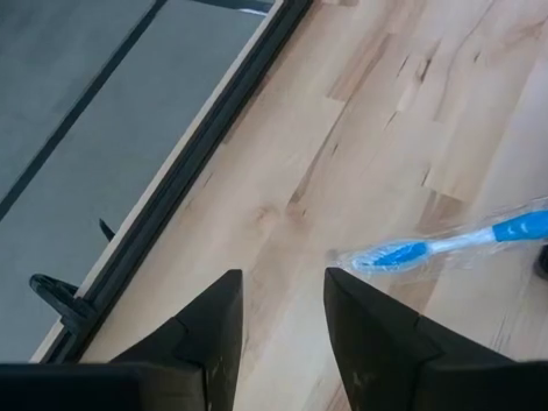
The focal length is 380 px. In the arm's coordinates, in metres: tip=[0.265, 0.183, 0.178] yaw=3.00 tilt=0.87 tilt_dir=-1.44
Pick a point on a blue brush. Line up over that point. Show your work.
Blue brush: pixel (396, 256)
Going straight down, the gripper lands at: (348, 356)
Gap right in the picture: about 0.034 m
Gap up in the picture: about 0.020 m
Picture right, in the arm's axes = (cos(yaw), sin(yaw)) = (cos(3.00), sin(3.00)) = (-0.990, 0.141)
Picture up, in the arm's axes = (-sin(yaw), cos(yaw)) = (-0.141, -0.990)
Move = gap right * picture right + gap up * picture up = 0.034 * (-0.990, 0.141) + 0.020 * (-0.141, -0.990) = (-0.036, -0.015) m
New position = tip + move = (0.265, 0.183) + (-0.036, -0.015) = (0.229, 0.168) m
Distance to move = sqrt((-0.036)^2 + (-0.015)^2) = 0.039 m
Already lined up (within 0.02 m)? 0.039 >= 0.02, so no
